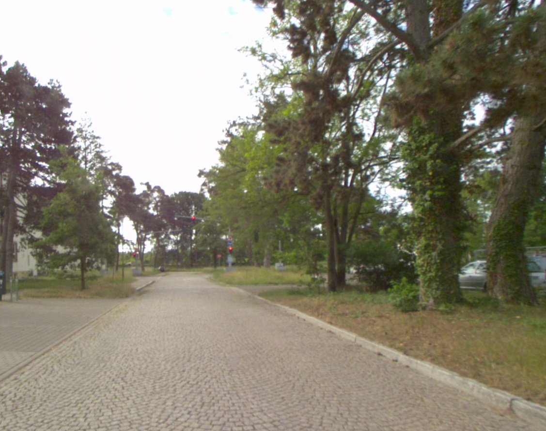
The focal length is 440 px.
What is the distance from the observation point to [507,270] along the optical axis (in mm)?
11653

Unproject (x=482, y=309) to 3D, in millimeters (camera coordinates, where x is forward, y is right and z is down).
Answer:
(10539, 4378, 2108)

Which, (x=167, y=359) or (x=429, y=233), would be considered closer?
(x=167, y=359)

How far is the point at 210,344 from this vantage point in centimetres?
847

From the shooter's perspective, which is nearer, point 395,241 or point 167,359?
point 167,359

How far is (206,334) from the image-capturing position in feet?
32.0

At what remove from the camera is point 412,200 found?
1085 cm

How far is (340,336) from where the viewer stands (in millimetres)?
9805

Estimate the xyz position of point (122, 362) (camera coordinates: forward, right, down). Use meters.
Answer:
(7.07, -2.63, 2.53)

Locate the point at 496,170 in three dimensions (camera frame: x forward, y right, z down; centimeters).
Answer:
(1471, 624, -120)

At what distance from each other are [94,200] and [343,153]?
14.1 metres

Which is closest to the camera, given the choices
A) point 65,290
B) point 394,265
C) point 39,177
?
point 394,265

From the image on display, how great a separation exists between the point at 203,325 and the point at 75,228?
541 inches

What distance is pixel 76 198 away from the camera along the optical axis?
22721 mm

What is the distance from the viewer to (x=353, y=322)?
35.4 feet

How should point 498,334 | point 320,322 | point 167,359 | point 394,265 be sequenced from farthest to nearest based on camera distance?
point 394,265 > point 320,322 > point 498,334 > point 167,359

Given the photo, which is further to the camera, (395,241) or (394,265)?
(395,241)

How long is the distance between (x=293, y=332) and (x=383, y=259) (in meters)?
8.66

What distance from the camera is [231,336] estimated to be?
9533mm

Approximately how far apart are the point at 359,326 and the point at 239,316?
420 cm

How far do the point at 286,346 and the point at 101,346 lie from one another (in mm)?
3764

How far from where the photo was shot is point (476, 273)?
1971 centimetres

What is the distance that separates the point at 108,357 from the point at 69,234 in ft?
52.9
